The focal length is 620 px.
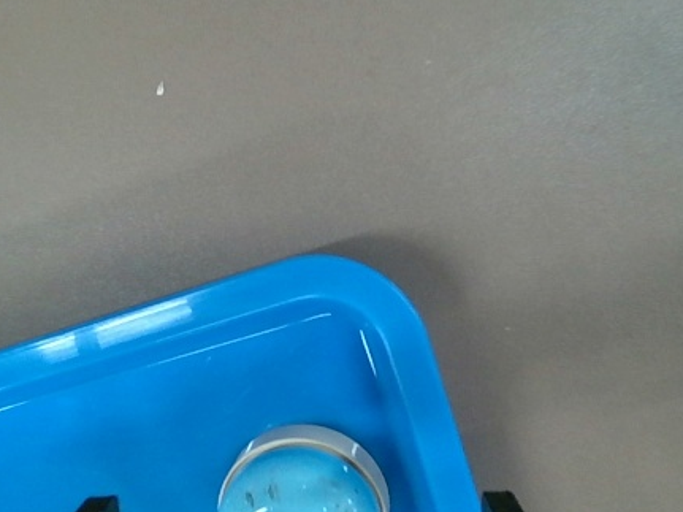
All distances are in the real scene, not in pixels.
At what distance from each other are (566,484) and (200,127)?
19.0 cm

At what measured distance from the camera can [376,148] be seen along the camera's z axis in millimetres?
220

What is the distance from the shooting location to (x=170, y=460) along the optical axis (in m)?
0.241

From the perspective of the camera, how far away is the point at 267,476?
206 millimetres

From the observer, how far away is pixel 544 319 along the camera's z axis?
0.220 m

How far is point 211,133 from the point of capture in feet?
0.745

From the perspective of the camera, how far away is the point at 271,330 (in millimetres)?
229

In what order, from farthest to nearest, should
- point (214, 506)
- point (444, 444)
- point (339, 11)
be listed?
point (214, 506), point (339, 11), point (444, 444)

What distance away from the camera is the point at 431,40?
214 mm

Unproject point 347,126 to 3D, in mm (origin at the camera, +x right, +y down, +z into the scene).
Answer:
(2, -46, 221)

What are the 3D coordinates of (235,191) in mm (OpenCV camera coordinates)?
(-39, -24, 228)

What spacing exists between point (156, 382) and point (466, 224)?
13.3 centimetres

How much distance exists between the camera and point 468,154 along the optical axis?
0.217m

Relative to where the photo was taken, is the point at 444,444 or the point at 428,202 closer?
the point at 444,444

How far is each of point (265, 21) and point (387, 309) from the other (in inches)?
4.40

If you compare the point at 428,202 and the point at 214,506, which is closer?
the point at 428,202

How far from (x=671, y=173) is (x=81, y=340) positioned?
0.682 feet

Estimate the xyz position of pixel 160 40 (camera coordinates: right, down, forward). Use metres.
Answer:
(-0.066, -0.078, 0.226)

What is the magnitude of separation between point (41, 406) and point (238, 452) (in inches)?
3.25

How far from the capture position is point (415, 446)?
0.198m

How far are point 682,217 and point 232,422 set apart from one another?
179 millimetres

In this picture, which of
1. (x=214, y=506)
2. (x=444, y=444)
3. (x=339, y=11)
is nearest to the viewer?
(x=444, y=444)

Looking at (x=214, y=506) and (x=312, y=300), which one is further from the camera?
(x=214, y=506)
